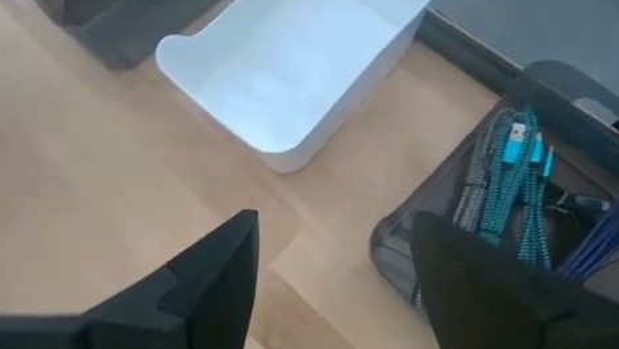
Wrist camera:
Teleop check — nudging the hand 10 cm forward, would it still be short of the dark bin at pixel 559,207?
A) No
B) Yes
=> B
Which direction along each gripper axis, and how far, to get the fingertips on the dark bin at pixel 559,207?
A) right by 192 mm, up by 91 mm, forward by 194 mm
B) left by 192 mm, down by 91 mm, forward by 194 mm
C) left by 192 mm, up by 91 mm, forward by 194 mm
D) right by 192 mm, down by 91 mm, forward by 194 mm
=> D
